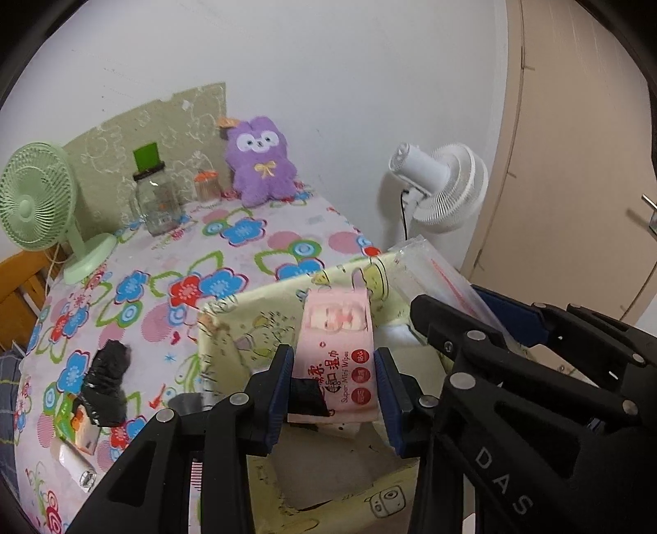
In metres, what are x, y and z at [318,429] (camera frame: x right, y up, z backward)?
(-0.010, -0.109, -0.173)

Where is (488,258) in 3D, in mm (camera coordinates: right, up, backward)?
(786, 143, -1086)

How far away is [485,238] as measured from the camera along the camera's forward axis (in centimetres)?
106.5

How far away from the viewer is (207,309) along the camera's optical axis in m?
0.155

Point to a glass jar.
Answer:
(158, 197)

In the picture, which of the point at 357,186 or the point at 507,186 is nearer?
the point at 357,186

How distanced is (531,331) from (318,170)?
0.675 metres

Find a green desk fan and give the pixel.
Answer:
(37, 206)

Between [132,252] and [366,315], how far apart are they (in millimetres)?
499

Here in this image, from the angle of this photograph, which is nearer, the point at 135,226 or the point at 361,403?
the point at 361,403

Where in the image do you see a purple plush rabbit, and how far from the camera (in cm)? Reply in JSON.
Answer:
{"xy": [259, 162], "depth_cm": 45.4}

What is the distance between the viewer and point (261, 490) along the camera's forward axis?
101 mm

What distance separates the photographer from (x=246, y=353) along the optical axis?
19.4cm

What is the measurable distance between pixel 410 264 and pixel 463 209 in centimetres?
56.7

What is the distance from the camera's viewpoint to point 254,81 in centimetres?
42.2

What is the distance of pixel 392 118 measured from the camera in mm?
627

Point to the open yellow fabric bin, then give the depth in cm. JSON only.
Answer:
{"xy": [246, 329], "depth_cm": 17.9}

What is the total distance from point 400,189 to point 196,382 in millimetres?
839

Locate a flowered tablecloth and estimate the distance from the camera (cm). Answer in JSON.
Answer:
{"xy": [164, 263], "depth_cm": 35.9}

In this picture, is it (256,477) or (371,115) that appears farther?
(371,115)

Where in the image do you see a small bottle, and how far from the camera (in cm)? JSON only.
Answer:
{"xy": [207, 185], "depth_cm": 46.7}

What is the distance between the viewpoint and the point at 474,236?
3.705 ft

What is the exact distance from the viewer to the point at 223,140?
49.0 cm
